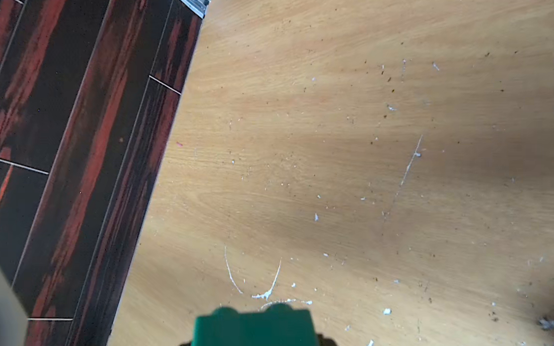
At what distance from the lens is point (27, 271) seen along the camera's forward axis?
50.1cm

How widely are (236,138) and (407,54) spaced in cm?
23.7

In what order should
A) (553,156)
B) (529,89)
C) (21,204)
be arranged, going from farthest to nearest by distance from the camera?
(21,204) > (529,89) > (553,156)

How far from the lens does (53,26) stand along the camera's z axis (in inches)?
19.89

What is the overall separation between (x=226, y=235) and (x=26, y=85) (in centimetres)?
38.8

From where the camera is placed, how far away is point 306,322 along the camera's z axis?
0.09m

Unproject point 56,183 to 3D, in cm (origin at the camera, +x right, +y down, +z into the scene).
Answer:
(-37.1, 1.7, 52.6)

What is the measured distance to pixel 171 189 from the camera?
1.794 ft

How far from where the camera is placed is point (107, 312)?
59.3 centimetres

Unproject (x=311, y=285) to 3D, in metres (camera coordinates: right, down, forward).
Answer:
(0.033, 0.104, 0.339)

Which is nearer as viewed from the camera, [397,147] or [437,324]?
[437,324]

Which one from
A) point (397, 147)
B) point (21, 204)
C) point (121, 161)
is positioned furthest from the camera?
point (121, 161)

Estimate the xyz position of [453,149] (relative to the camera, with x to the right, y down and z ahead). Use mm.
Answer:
(143, -18, 293)

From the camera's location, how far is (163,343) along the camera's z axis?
0.45 meters

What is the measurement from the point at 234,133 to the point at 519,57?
323 millimetres

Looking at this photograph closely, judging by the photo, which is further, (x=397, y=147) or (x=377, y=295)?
(x=397, y=147)

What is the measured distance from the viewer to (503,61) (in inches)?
11.35

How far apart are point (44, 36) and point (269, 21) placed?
14.16 inches

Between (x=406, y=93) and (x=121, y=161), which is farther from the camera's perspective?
(x=121, y=161)

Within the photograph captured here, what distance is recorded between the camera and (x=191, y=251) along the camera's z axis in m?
0.47

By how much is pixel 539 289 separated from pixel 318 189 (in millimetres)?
188

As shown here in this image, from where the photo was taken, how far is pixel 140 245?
1.837 feet

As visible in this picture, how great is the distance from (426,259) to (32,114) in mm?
570
